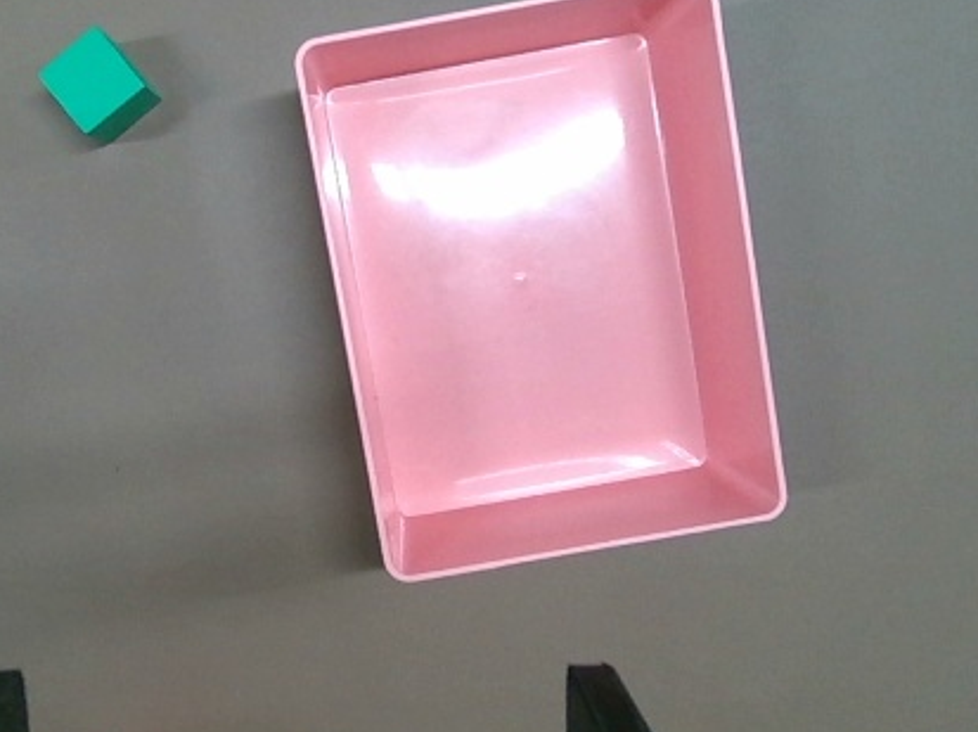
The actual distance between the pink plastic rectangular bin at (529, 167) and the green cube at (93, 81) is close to 287 mm.
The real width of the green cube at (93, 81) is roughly 60 mm.
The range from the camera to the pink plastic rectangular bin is 614 mm.
